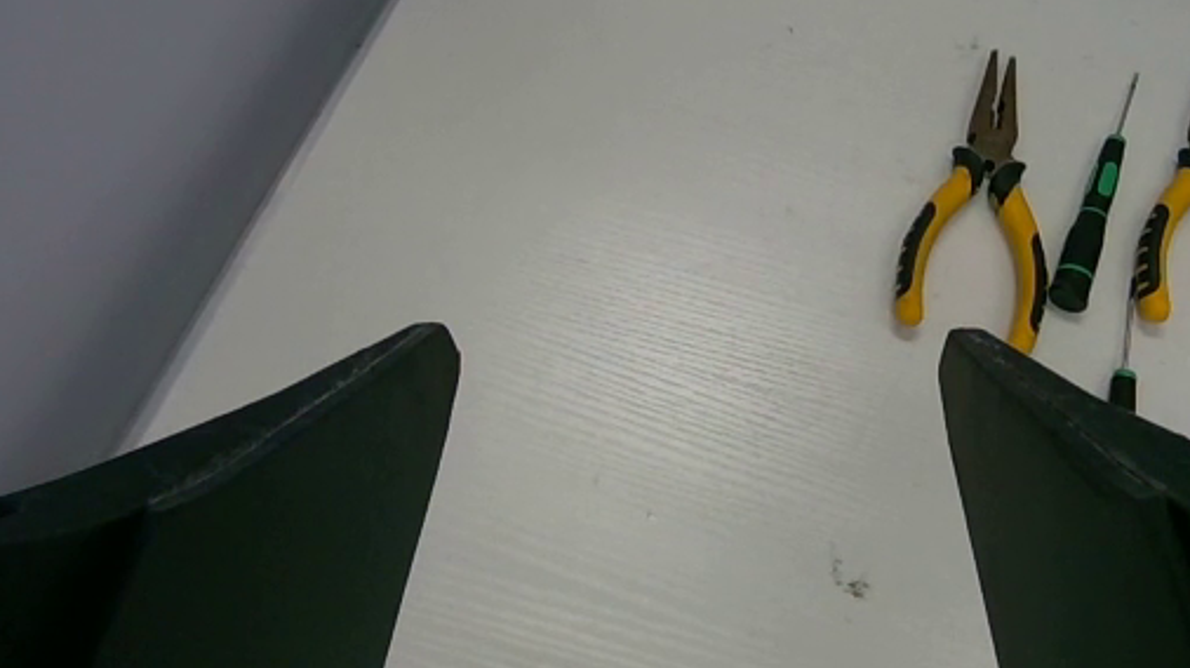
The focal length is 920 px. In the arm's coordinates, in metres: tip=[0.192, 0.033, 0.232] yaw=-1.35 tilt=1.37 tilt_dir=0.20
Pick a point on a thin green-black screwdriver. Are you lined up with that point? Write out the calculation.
Thin green-black screwdriver: pixel (1087, 226)
Going straight down, the gripper lands at: (678, 561)
Offset right in the picture ≈ 0.181 m
Offset up in the picture ≈ 0.144 m
Picture right, in the arm's axes = (cos(yaw), sin(yaw)) = (cos(-1.35), sin(-1.35)) = (0.219, -0.976)
Picture up, in the arm's axes = (-sin(yaw), cos(yaw)) = (0.976, 0.219)
Move = offset right * picture right + offset up * picture up = 0.181 * (0.219, -0.976) + 0.144 * (0.976, 0.219) = (0.180, -0.145) m
Target = tip + move = (0.192, 0.033) + (0.180, -0.145) = (0.372, -0.112) m
Distance to move = sqrt(0.180^2 + (-0.145)^2) = 0.231 m
Lined up (within 0.02 m)? 0.231 >= 0.02, so no
